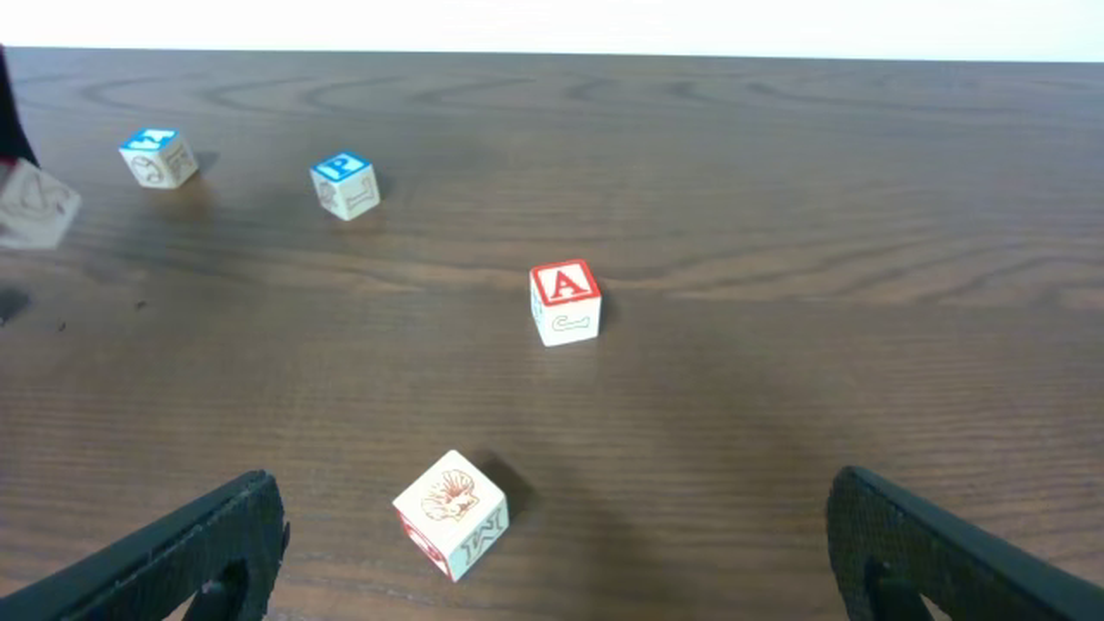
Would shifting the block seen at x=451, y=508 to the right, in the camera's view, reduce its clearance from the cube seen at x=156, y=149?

no

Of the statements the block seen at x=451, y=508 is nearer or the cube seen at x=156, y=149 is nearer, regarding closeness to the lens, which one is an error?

the cube is nearer

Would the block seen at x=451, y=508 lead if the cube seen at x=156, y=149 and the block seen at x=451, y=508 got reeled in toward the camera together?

yes

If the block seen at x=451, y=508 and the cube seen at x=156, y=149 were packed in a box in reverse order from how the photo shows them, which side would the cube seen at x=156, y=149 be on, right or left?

right

